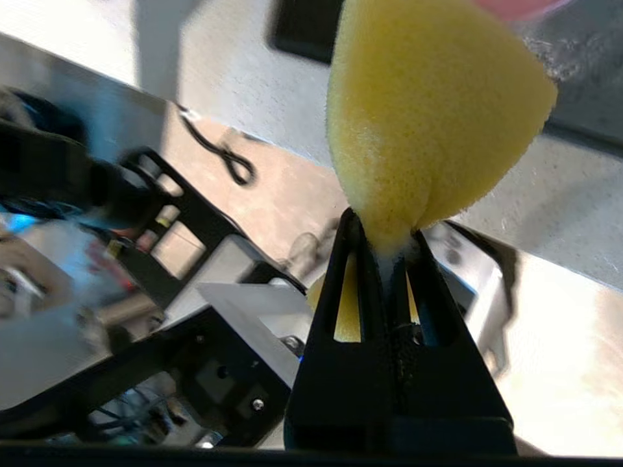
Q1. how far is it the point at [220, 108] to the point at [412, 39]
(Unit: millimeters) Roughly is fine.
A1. I'd say 466mm.

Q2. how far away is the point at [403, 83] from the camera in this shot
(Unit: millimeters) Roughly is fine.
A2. 95mm or so.

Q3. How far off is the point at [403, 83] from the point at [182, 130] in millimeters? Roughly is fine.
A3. About 2747mm.

